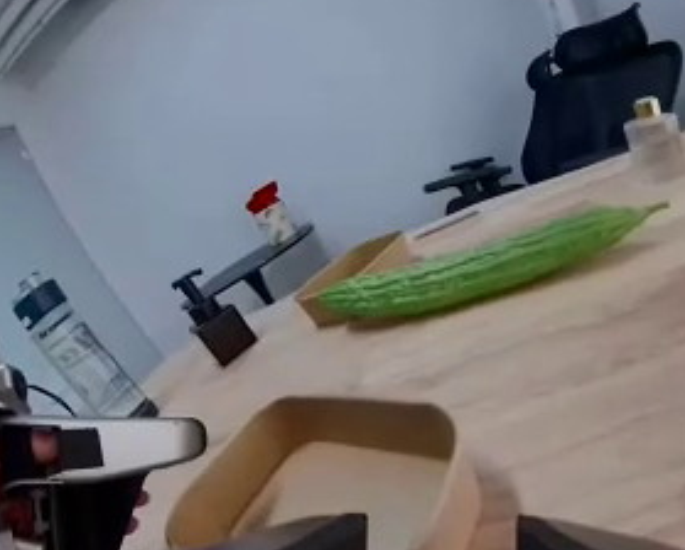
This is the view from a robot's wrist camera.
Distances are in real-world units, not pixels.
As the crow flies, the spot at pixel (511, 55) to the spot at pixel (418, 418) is 2.13 m.
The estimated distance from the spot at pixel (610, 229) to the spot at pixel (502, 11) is 2.03 m.
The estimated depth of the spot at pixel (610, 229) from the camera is 0.24 m.
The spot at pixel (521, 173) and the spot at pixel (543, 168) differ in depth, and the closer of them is the spot at pixel (543, 168).
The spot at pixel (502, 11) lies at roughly 1.65 m from the camera.
